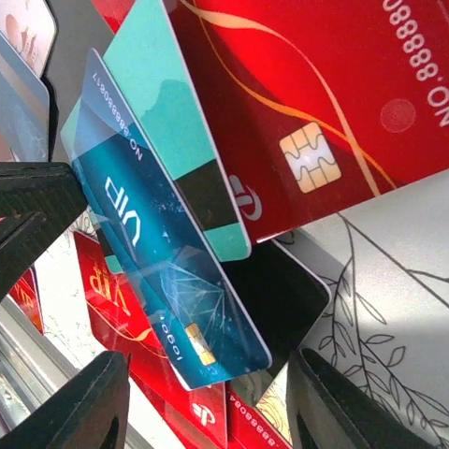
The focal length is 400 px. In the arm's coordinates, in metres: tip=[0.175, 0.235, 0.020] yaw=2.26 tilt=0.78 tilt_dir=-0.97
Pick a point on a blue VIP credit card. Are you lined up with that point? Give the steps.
Blue VIP credit card: pixel (215, 346)
Where the gripper would land if it went straight down: (236, 354)
Gap right in the image ≈ -0.008 m
Gap up in the image ≈ -0.003 m
Image right, in the arm's axes = (cos(yaw), sin(yaw)) = (cos(2.26), sin(2.26)) = (-0.636, 0.772)
Image up, in the arm's axes = (-sin(yaw), cos(yaw)) = (-0.772, -0.636)
Move = gap right × image right + gap up × image up = -0.008 × (-0.636, 0.772) + (-0.003) × (-0.772, -0.636) = (0.007, -0.004) m
Goal = tip + move = (0.175, 0.235) + (0.007, -0.004) = (0.182, 0.231) m
Length of the move = √(0.007² + (-0.004)²) = 0.008 m
Lined up (within 0.02 m)? 0.008 < 0.02, so yes
